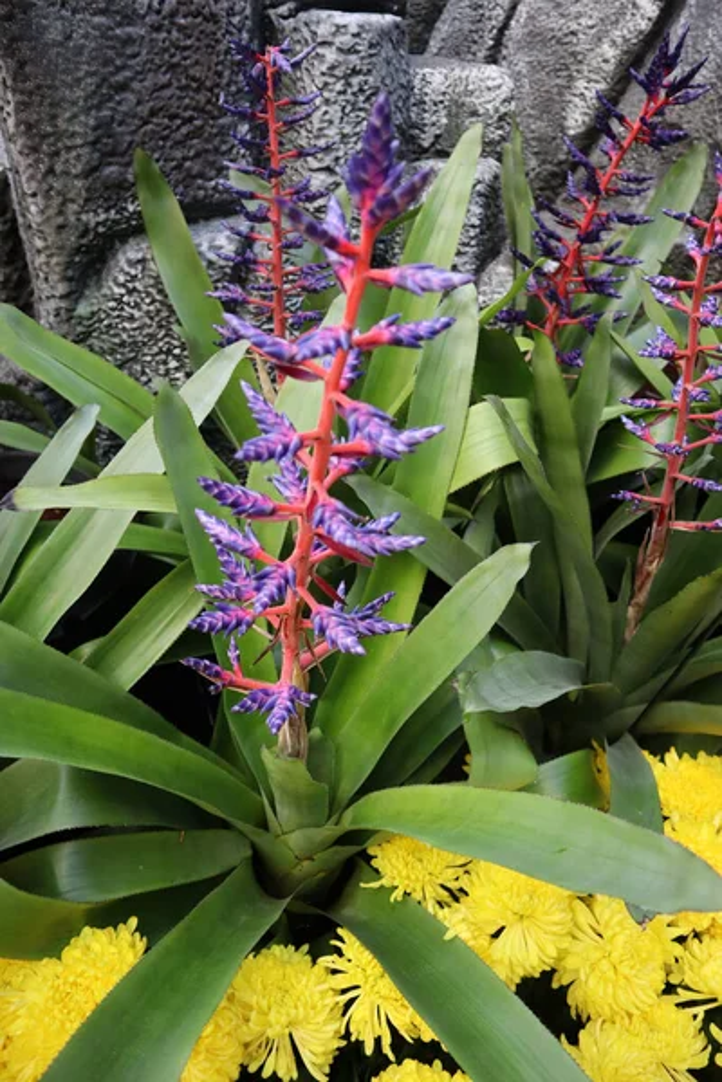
Along the camera's viewing axis, the long pointed leaf at (423, 666) is 86.5 cm out.
Measured from the camera, the closer of the yellow chrysanthemum at (370, 998) and the red stem at (311, 502) is the red stem.
The span of the green leaf at (417, 489) from edge to edge is 4.2 cm.
Measured in 3D, the distance from the long pointed leaf at (423, 666) to the green leaf at (417, 489) is 17.1 cm.
The photo places the green leaf at (417, 489) at a depth of 96.4 cm.
